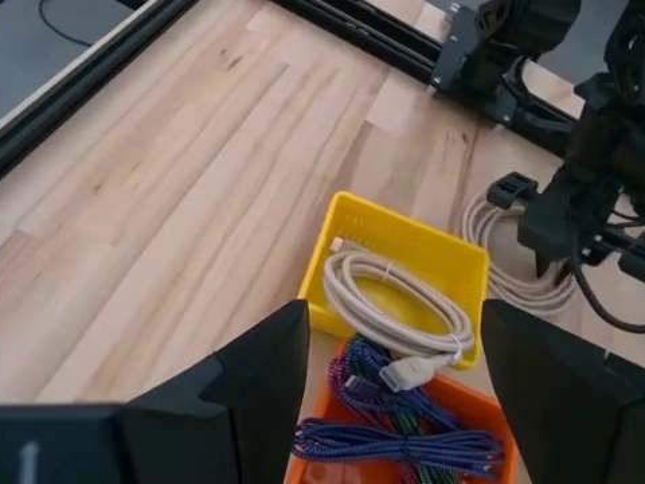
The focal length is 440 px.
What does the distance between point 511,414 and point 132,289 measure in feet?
1.129

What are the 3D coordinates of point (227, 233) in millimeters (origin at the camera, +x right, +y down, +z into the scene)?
(-87, -8, 415)

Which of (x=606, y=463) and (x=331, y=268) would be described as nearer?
(x=606, y=463)

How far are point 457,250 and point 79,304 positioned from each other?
317 millimetres

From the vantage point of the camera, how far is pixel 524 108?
581 millimetres

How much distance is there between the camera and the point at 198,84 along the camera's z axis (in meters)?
0.489

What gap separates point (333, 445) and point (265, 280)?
0.171 metres

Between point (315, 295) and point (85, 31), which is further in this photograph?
point (85, 31)

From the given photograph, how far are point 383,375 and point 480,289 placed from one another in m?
0.153

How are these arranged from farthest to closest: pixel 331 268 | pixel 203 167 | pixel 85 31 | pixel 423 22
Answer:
pixel 85 31, pixel 423 22, pixel 203 167, pixel 331 268

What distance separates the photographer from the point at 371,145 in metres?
0.512

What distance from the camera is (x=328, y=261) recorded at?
339mm

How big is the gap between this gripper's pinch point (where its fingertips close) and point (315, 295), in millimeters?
247

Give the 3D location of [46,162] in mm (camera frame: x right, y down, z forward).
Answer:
(-243, -71, 405)

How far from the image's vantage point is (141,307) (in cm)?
36.6

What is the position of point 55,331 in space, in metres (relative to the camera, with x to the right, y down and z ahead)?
(-0.200, 0.068, 0.344)

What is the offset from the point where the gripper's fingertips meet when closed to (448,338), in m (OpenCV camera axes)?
(0.072, 0.050, 0.199)

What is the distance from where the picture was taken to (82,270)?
369 millimetres

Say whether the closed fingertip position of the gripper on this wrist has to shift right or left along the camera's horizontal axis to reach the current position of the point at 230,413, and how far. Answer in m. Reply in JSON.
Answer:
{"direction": "left", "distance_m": 0.032}

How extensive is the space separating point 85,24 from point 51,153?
59.95 inches

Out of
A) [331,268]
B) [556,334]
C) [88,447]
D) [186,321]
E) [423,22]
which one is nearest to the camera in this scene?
[88,447]

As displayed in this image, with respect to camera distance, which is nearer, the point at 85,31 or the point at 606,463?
the point at 606,463

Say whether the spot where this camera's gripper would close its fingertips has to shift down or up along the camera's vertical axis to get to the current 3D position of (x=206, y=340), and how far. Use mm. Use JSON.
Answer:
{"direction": "down", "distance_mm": 61}

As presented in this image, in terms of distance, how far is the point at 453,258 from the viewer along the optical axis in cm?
39.5

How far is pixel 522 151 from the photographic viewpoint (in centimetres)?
57.8

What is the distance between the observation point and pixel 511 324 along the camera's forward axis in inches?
3.37

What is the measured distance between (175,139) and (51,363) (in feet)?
0.754
